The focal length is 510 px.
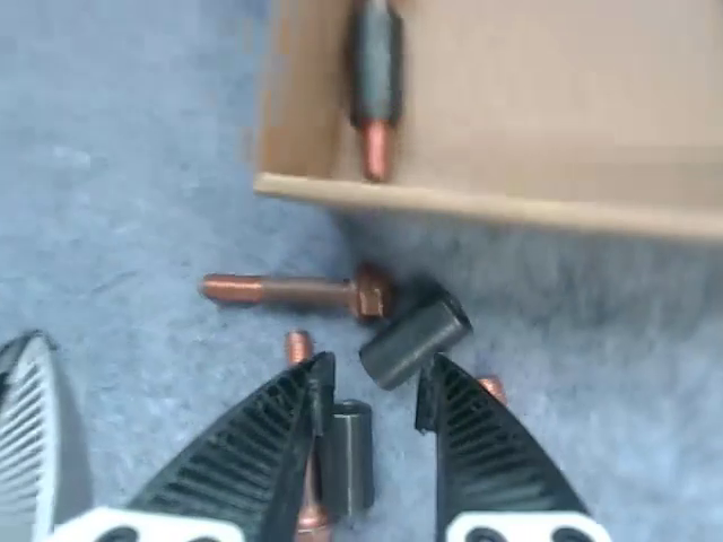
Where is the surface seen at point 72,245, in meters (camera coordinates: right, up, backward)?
(-0.130, 0.011, -0.221)

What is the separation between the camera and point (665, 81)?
14.8 centimetres

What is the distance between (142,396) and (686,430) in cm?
19.7

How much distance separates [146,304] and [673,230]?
0.617 ft

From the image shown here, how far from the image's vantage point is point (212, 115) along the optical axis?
19.8 centimetres

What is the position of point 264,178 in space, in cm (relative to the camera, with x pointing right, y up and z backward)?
(-2.8, 2.4, -13.2)

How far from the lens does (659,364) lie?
5.99 inches

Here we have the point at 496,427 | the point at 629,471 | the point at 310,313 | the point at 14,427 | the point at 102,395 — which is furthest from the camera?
the point at 102,395

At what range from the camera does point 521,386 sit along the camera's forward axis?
16.5 centimetres

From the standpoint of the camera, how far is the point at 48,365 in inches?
5.93

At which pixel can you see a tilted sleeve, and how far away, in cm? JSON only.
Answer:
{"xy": [417, 335], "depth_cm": 16.0}

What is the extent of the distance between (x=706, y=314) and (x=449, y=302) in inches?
2.90

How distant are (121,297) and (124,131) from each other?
2.71 inches

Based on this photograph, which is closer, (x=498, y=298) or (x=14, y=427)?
(x=14, y=427)

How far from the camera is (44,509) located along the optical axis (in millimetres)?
122

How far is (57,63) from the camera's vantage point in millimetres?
223

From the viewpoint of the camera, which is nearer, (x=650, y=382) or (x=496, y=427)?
(x=496, y=427)

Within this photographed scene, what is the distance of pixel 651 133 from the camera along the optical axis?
0.15 metres

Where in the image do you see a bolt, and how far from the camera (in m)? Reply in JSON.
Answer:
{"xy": [294, 291], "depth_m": 0.179}
